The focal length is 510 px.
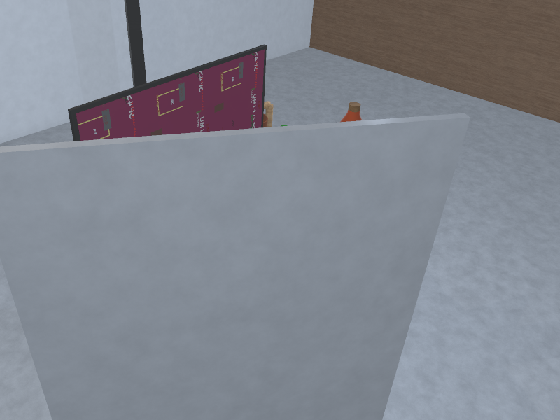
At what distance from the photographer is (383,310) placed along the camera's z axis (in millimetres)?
1225

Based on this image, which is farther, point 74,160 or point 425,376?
point 425,376

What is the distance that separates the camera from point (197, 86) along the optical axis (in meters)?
1.112

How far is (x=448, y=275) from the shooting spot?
247.6cm

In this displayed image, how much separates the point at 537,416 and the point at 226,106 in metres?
1.589

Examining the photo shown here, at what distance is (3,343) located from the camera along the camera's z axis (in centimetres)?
197.9

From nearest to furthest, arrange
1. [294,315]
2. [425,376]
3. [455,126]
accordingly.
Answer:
[455,126] < [294,315] < [425,376]

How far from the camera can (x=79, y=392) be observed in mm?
1083

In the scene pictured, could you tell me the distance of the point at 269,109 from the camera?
1.561 meters

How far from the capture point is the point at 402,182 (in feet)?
3.326

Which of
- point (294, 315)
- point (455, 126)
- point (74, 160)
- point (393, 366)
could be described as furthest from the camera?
point (393, 366)

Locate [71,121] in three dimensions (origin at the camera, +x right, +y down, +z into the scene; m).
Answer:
(-0.365, -0.155, 0.892)

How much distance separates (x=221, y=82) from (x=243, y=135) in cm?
36.6

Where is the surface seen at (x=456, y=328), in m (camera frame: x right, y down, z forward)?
(0.755, 0.509, 2.188)

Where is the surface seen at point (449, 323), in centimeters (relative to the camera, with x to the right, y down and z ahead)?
(73.2, 49.3, 220.9)

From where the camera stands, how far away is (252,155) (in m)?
0.881

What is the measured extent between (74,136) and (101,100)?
0.263ft

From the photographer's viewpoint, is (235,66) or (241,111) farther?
(241,111)

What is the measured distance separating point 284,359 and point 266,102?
29.98 inches

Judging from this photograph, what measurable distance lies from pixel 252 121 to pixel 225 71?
0.622ft

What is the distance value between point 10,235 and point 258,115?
0.700 metres

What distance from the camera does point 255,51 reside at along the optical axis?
1.232 metres

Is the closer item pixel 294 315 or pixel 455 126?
pixel 455 126
